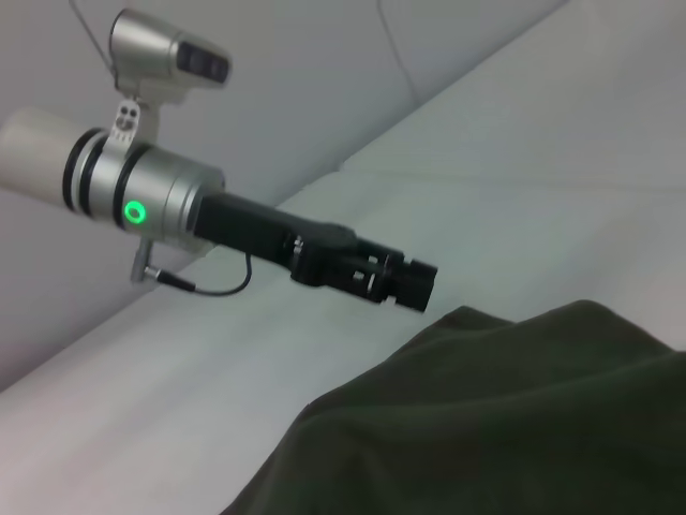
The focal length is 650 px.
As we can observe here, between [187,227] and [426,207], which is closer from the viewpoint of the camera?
[187,227]

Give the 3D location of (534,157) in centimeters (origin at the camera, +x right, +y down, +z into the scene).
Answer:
(19.3, -10.7, 68.0)

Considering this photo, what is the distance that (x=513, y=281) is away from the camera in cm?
50.0

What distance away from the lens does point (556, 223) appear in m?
0.55

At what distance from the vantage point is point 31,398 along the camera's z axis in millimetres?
726

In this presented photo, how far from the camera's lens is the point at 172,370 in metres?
0.63

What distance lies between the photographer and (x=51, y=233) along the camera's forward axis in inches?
31.90

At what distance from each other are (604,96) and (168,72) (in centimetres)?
52.3

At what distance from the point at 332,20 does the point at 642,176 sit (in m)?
0.56

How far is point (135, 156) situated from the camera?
427 mm

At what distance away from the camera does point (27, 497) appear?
547mm

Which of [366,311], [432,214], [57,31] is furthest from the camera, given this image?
[57,31]

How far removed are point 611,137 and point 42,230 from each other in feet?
2.16

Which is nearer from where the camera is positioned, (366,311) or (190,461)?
(190,461)

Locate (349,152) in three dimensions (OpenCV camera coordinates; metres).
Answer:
(0.001, -0.166, 1.008)

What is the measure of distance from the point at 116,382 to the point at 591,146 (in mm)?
529

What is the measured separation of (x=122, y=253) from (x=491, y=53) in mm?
696

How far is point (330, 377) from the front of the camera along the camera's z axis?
50.0 cm

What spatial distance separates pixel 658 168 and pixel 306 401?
0.35 m

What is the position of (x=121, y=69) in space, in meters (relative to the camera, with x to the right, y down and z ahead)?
(-0.144, -0.121, 0.415)

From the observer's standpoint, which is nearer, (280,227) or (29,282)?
(280,227)

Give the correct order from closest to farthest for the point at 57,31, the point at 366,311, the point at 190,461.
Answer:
1. the point at 190,461
2. the point at 366,311
3. the point at 57,31

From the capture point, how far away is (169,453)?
50.9 cm
